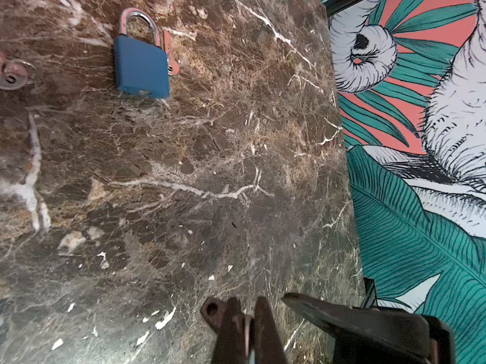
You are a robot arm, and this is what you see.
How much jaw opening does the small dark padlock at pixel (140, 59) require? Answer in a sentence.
It's about 4.4 centimetres across.
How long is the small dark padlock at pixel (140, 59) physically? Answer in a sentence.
I'd guess 7.2 centimetres.
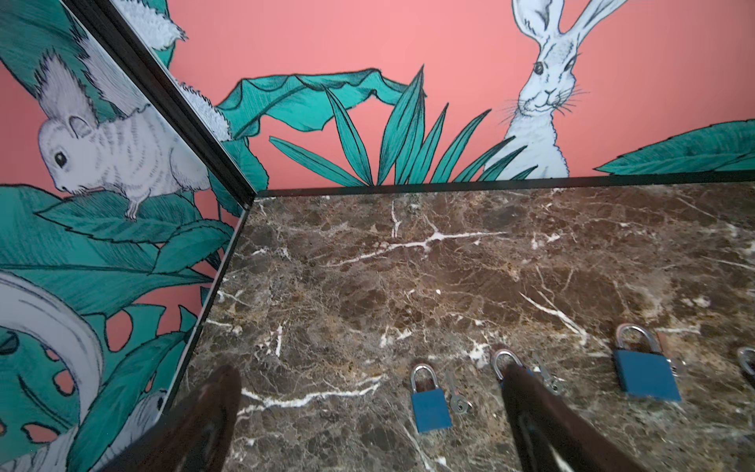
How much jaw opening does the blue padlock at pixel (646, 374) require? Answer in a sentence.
It's about 5.1 centimetres across.
